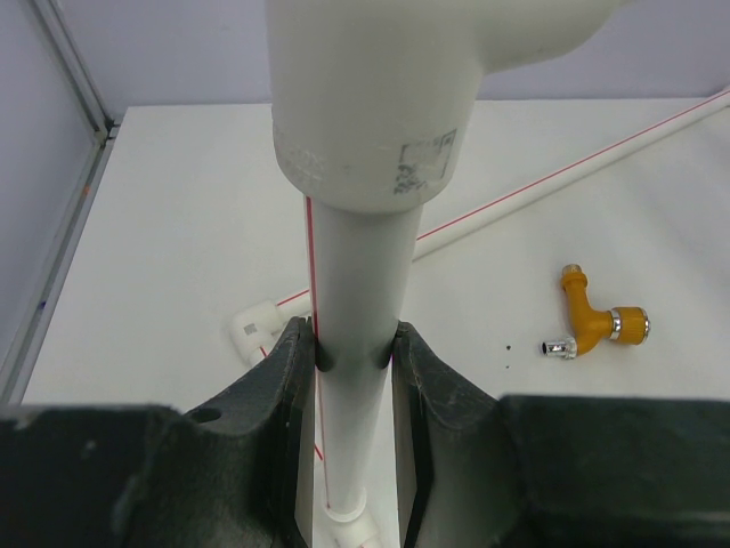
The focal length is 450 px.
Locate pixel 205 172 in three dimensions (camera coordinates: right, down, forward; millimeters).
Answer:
(-210, -135, 584)

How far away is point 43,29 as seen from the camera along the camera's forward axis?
549 millimetres

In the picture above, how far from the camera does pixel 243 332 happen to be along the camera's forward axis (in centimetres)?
41.5

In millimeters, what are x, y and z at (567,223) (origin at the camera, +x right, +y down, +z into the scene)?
(252, -67, 557)

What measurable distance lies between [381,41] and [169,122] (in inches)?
26.92

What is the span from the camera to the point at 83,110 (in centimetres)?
63.9

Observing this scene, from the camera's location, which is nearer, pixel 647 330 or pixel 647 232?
pixel 647 330

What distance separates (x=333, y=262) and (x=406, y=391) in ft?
0.10

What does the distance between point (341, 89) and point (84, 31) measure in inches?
27.48

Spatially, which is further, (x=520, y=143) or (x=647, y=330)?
(x=520, y=143)

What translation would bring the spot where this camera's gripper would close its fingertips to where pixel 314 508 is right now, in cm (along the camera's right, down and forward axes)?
(-3.8, 16.4, 20.1)

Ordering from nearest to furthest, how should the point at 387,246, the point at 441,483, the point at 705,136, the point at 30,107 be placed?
the point at 441,483 → the point at 387,246 → the point at 30,107 → the point at 705,136

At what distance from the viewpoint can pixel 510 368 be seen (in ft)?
1.44

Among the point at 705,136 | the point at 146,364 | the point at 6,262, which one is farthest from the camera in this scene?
the point at 705,136

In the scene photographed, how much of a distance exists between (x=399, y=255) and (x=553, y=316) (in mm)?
429

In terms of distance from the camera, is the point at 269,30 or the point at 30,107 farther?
the point at 30,107

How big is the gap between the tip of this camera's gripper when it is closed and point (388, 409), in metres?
0.28

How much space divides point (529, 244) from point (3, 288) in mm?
592

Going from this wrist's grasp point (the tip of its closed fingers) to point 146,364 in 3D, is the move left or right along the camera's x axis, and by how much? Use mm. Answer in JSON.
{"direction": "left", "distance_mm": 206}

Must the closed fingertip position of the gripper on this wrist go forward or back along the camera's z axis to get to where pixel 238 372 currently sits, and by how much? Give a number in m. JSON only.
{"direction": "forward", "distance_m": 0.274}

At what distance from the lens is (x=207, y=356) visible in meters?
0.43

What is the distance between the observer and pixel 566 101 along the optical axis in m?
0.72

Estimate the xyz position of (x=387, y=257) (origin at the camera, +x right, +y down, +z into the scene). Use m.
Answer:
(0.004, -0.004, 0.092)

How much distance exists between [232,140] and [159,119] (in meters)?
0.12

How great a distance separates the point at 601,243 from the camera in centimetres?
53.9

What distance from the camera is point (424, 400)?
0.08 m

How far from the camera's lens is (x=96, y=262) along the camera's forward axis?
495 mm
